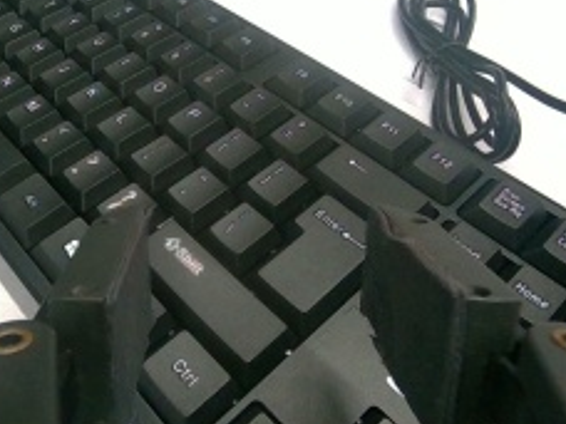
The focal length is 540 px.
(1) i need the depth for the spot at pixel [269, 388]
Reply in plain English.
Solution: The spot at pixel [269, 388] has a depth from the camera of 12.7 centimeters.
(2) Can you see whether the spot at pixel [249, 16] or the spot at pixel [187, 137] is farther from the camera? Reply in plain English.
Solution: Out of the spot at pixel [249, 16] and the spot at pixel [187, 137], the one further from the camera is the spot at pixel [249, 16].
(3) Depth reading at the spot at pixel [197, 365]? Reply in plain English.
Solution: In this image, the depth of the spot at pixel [197, 365] is roughly 12.5 centimeters.
(4) Depth to the spot at pixel [559, 26], please. Reply in plain English.
Solution: The estimated depth of the spot at pixel [559, 26] from the camera is 26.0 centimeters.
(5) Is the spot at pixel [490, 110] further away from the camera than the spot at pixel [450, 8]? (Y/N)
Solution: N
(6) The spot at pixel [269, 388] from the spot at pixel [490, 110], distance? Reply in plain English.
Solution: Going straight from the spot at pixel [269, 388] to the spot at pixel [490, 110] covers 11.9 centimeters.
